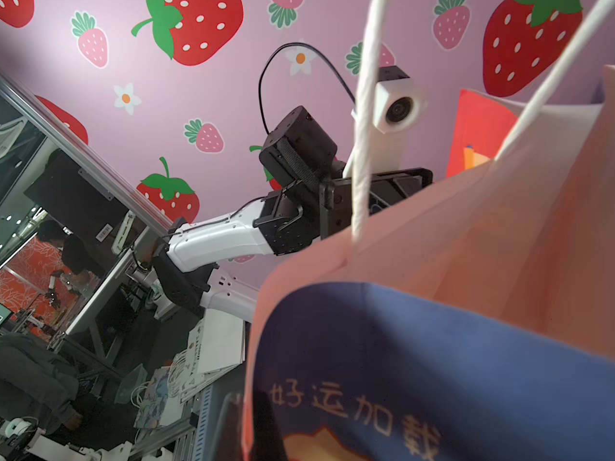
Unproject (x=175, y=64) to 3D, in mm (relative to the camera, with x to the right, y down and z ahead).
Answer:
(-278, -326, 639)

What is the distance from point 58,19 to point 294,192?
0.627 metres

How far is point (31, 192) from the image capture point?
2.363 feet

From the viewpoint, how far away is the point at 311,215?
1.262 ft

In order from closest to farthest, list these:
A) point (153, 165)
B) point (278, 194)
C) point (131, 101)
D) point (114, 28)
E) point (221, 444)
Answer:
point (221, 444) < point (278, 194) < point (114, 28) < point (131, 101) < point (153, 165)

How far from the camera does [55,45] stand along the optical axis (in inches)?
23.09

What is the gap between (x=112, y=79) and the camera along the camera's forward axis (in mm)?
634

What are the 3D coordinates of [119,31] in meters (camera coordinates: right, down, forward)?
(-0.380, -0.377, 0.594)

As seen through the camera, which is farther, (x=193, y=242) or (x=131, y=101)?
(x=131, y=101)

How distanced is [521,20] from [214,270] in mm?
715

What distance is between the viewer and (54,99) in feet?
2.077

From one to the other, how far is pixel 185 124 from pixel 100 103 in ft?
0.637

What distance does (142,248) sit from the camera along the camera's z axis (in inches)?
34.66

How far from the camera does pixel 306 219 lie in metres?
0.389

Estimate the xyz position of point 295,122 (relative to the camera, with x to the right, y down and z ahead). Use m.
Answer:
(-0.015, -0.102, 0.333)

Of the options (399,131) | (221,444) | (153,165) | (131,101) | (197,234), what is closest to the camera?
(221,444)

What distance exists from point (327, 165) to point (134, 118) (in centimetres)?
55.2

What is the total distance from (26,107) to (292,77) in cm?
58.9

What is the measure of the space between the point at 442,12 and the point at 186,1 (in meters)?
0.485

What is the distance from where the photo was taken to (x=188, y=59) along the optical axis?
0.638 metres

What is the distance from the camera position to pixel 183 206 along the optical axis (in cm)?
79.5

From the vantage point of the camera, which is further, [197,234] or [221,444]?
[197,234]

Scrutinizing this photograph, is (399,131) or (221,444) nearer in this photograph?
(221,444)
